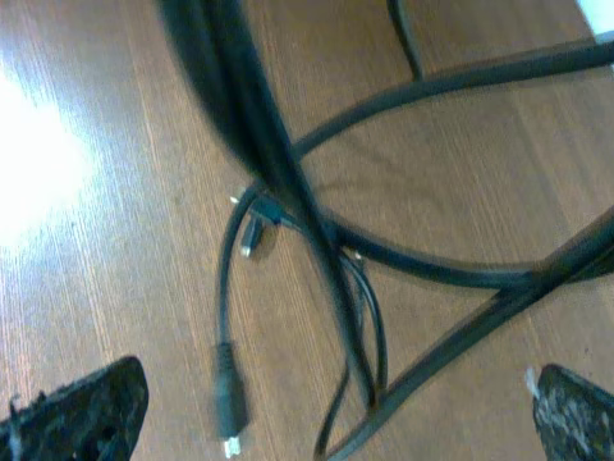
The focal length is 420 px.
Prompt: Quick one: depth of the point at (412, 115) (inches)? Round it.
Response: around 17 inches

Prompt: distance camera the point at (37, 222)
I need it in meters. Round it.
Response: around 0.37 meters

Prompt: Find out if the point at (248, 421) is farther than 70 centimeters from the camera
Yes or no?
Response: no

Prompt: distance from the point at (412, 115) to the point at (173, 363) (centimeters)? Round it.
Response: around 32 centimeters

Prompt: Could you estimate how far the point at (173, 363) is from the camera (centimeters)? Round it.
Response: around 34 centimeters

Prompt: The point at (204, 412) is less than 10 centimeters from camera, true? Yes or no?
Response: no

